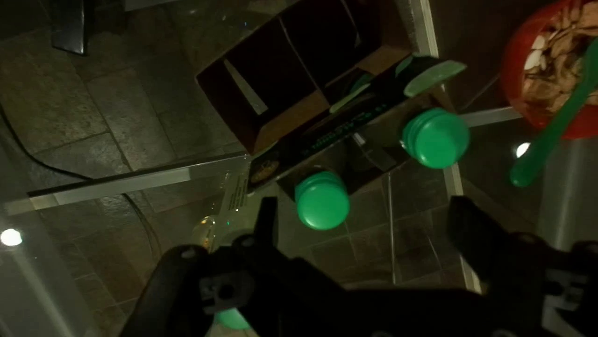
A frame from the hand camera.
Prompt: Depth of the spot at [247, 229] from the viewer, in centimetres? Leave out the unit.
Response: 22.5

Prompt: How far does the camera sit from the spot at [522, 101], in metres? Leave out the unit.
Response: 0.299

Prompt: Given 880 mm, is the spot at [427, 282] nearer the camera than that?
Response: Yes.

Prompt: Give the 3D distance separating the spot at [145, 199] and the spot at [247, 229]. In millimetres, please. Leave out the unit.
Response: 182

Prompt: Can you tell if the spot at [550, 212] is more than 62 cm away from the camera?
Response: No.

